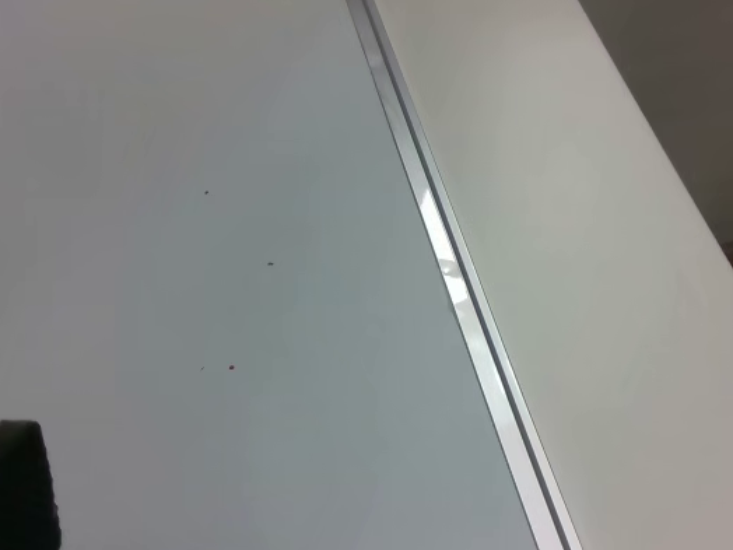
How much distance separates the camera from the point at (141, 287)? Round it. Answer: I'd say 0.45 meters.
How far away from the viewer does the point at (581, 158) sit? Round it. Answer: The camera is 0.49 meters from the point at (581, 158).
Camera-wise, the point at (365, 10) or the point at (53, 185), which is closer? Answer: The point at (53, 185) sits closer.
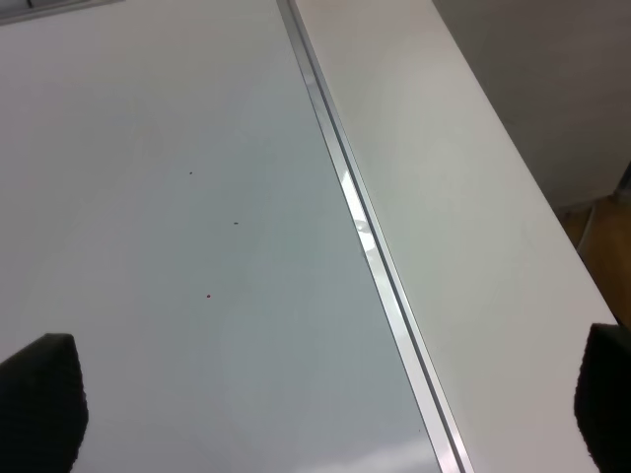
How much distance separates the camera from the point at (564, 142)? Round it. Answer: I'd say 1.08 meters.
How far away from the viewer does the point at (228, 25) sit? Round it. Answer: The camera is 0.61 meters from the point at (228, 25).
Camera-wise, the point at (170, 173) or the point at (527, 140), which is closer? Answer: The point at (170, 173) sits closer.
